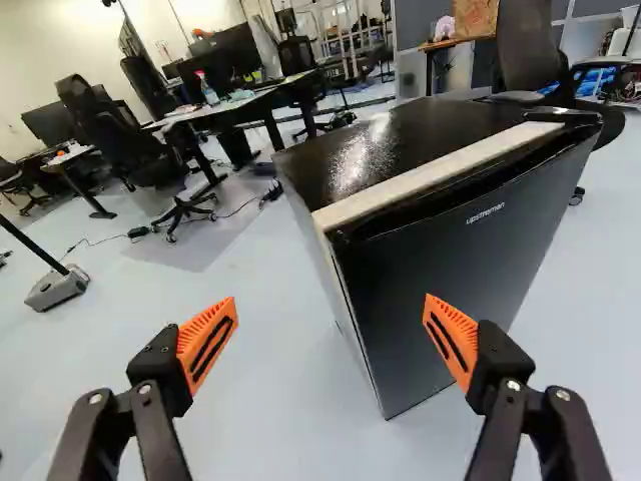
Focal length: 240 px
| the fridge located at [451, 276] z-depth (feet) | 1.4 |
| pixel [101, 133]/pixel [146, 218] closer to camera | pixel [101, 133] |
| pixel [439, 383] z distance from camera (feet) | 2.5 |
